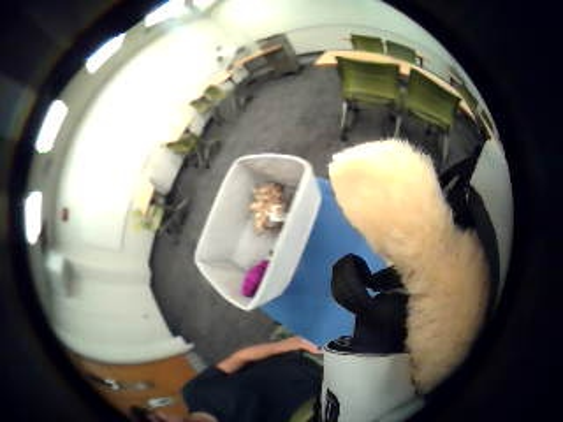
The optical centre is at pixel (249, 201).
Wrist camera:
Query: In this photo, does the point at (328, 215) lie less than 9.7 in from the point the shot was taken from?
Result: no
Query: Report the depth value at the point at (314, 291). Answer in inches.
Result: 12.6 in
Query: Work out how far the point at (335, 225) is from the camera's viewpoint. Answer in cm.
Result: 34.3 cm
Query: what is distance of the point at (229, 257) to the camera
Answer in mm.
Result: 447 mm
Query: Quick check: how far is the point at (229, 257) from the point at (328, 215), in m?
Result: 0.345 m
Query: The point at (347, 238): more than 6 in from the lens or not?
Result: yes
